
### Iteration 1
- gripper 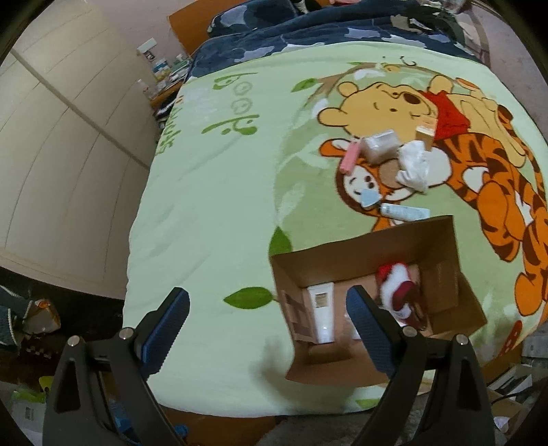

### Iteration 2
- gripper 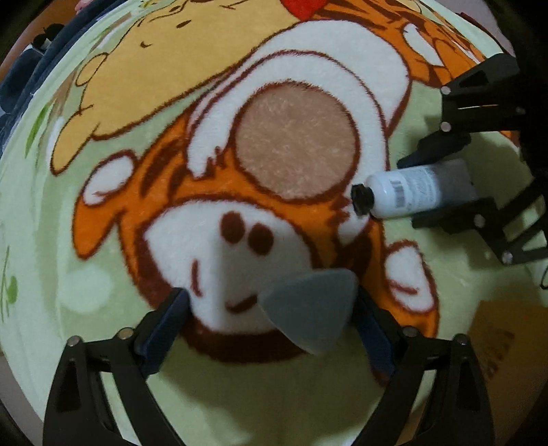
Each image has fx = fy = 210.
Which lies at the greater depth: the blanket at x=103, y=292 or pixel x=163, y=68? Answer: Pixel x=163, y=68 is deeper.
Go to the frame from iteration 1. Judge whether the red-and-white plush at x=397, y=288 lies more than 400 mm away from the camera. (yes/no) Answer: No
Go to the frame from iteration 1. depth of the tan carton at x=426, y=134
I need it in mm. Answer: 316 mm or so.
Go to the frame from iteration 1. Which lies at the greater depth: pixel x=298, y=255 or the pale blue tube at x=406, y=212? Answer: The pale blue tube at x=406, y=212 lies farther out.
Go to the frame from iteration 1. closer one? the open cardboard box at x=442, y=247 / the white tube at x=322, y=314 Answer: the open cardboard box
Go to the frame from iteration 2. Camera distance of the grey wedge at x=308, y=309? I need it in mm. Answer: It's about 82 mm away.
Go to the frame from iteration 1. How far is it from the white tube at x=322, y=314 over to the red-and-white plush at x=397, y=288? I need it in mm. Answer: Roughly 129 mm.
